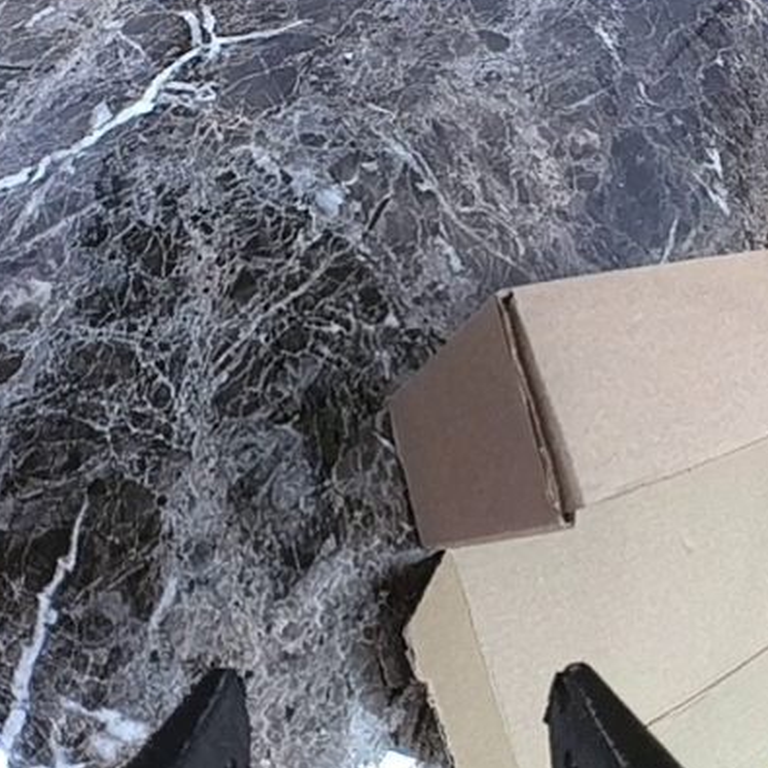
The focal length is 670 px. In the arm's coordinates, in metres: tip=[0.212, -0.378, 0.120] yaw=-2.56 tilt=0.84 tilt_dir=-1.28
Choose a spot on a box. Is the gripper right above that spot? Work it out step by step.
Box: at (648, 523)
Going straight down, the gripper lands at: (298, 651)
Gap right in the image ≈ 0.131 m
Gap up in the image ≈ 0.039 m
Image right, in the arm's axes = (cos(yaw), sin(yaw)) = (cos(-2.56), sin(-2.56)) = (-0.836, -0.549)
Image up, in the arm's axes = (-sin(yaw), cos(yaw)) = (0.549, -0.836)
Move = gap right × image right + gap up × image up = 0.131 × (-0.836, -0.549) + 0.039 × (0.549, -0.836) = (-0.088, -0.105) m
Goal = tip + move = (0.212, -0.378) + (-0.088, -0.105) = (0.124, -0.483) m
Length of the move = √((-0.088)² + (-0.105)²) = 0.137 m
Lined up (within 0.02 m)? 0.137 ≥ 0.02, so no
